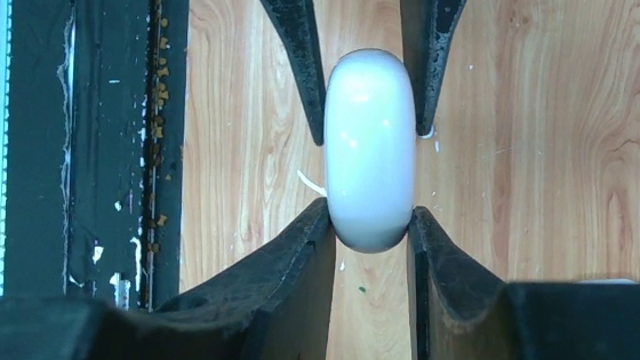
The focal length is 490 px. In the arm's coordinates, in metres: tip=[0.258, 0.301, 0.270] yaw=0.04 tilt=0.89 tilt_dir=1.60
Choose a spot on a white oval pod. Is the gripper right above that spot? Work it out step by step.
White oval pod: pixel (369, 110)
Going straight down, the gripper lands at: (371, 213)
Error right in the picture ≈ 0.001 m
Error up in the picture ≈ 0.028 m
Picture right, in the arm's axes = (cos(yaw), sin(yaw)) = (cos(0.04), sin(0.04)) = (0.999, 0.040)
Picture up, in the arm's axes = (-sin(yaw), cos(yaw)) = (-0.040, 0.999)
Move = error right · picture right + error up · picture up = 0.001 · (0.999, 0.040) + 0.028 · (-0.040, 0.999) = (0.000, 0.028) m
Goal = tip + move = (0.258, 0.301) + (0.000, 0.028) = (0.258, 0.329) m
Length of the move = √(0.000² + 0.028²) = 0.028 m
Lined up (within 0.02 m)? 0.028 ≥ 0.02, so no
